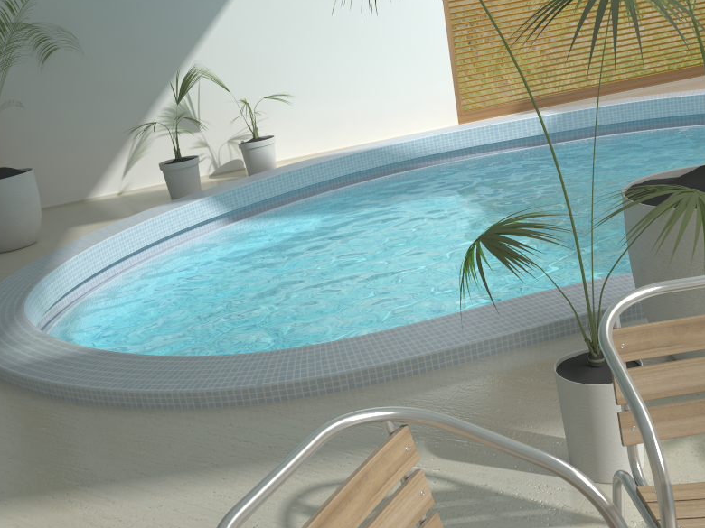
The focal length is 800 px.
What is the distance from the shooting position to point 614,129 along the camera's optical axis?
8897 millimetres

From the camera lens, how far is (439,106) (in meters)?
9.47

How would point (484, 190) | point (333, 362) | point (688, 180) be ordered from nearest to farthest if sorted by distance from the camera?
point (688, 180) → point (333, 362) → point (484, 190)

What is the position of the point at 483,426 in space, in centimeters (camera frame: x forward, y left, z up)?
(279, -45, -56)

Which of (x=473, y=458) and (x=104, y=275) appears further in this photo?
(x=104, y=275)

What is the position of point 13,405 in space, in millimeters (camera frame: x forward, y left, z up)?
(3614, 1543, -645)

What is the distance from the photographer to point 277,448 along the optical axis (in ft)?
9.40

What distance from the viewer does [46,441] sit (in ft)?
10.5

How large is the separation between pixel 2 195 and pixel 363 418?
6062 millimetres

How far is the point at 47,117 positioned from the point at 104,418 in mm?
6116

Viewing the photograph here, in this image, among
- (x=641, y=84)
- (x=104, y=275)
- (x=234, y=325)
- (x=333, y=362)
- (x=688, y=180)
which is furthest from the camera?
(x=641, y=84)

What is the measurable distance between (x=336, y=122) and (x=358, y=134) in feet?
0.96

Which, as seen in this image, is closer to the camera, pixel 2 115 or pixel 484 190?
pixel 484 190

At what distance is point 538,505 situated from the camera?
7.61ft

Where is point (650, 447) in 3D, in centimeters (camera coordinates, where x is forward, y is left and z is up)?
(146, -53, -33)

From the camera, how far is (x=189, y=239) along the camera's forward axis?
7.33 meters

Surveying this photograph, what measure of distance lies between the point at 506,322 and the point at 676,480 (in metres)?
1.18

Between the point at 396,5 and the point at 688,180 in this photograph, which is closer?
the point at 688,180

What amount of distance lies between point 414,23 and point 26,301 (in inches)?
229

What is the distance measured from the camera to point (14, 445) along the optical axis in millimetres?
3220

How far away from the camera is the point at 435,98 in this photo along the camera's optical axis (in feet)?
30.9

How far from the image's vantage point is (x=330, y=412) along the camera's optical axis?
306 centimetres

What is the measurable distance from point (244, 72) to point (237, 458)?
265 inches
